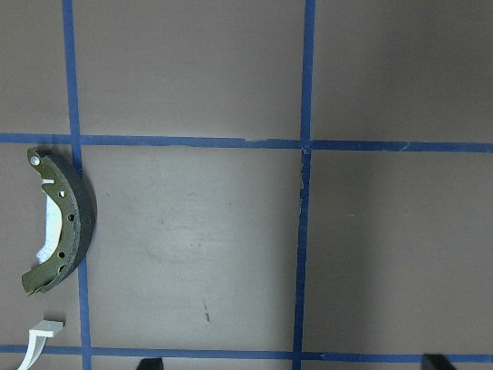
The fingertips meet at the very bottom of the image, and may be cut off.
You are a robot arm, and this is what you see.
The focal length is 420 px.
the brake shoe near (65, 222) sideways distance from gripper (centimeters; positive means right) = -21.3
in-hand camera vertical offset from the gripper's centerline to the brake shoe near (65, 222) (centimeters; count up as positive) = 1.7
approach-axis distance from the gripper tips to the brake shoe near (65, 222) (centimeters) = 27.7
